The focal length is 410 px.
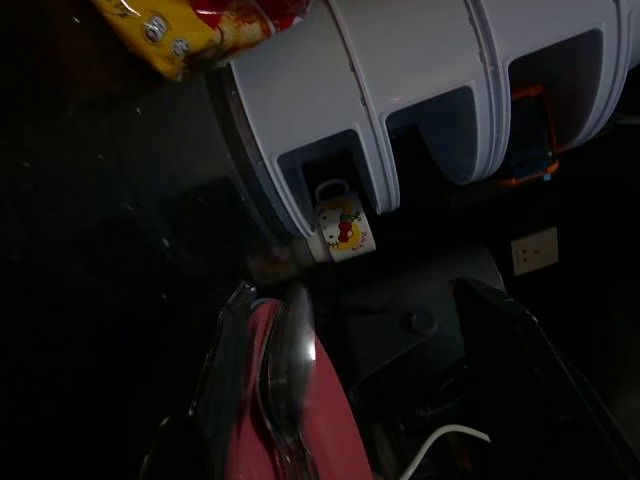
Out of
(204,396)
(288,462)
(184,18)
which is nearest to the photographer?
(204,396)

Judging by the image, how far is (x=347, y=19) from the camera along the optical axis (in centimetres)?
33.9

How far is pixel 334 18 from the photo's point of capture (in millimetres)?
341

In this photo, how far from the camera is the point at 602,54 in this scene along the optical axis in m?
0.34

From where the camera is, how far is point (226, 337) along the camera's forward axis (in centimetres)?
8.0

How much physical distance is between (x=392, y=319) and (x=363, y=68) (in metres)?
0.29

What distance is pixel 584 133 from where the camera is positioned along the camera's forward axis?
0.42 metres

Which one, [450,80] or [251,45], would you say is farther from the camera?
[450,80]

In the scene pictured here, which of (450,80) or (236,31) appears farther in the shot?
(450,80)

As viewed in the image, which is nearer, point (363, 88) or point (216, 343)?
point (216, 343)

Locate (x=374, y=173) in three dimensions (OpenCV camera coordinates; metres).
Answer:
(0.046, -0.058, 0.374)

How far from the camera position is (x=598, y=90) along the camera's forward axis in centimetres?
36.4

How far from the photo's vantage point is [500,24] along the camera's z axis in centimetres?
32.0

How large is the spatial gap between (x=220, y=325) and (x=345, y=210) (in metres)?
0.47

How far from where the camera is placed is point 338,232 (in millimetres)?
536

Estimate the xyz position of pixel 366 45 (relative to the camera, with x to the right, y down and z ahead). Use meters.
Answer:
(0.035, -0.157, 0.333)

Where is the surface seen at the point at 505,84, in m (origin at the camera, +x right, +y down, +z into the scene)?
(0.151, -0.127, 0.338)

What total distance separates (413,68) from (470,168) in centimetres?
14.5

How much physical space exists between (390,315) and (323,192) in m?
0.20

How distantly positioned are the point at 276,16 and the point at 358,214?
0.33 m

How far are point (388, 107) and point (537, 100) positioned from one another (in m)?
0.19

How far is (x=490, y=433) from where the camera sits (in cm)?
8.0

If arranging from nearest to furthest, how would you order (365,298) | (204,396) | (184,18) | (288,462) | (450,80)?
1. (204,396)
2. (288,462)
3. (184,18)
4. (450,80)
5. (365,298)
